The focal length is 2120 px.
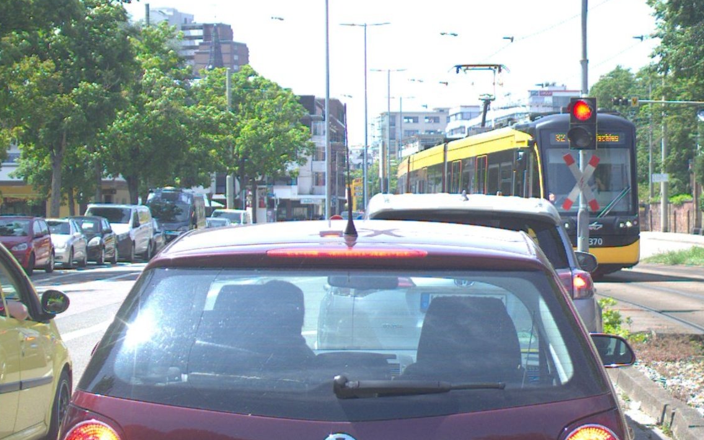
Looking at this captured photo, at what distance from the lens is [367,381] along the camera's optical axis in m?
5.60

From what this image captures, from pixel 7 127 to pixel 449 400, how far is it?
2215 inches

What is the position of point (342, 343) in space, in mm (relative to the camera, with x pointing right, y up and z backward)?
(-24, -298, -5165)

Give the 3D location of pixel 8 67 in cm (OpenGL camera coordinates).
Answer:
(-1004, 444, -6259)

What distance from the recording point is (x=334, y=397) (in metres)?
5.61

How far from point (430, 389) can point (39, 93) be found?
59.2 m

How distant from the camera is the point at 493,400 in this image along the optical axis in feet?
21.2

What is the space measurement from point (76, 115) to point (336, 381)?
67120mm

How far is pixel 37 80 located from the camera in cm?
6346

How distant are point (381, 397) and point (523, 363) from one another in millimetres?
469

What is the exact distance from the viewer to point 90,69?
236 feet

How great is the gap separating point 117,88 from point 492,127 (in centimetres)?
2060

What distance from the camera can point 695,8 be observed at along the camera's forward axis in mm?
75752

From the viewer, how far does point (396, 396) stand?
18.3 feet

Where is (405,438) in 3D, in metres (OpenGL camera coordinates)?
(0.13, -0.53, -5.18)

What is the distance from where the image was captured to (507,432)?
5248mm

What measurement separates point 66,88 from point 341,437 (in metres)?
59.9

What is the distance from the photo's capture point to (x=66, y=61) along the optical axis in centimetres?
6379
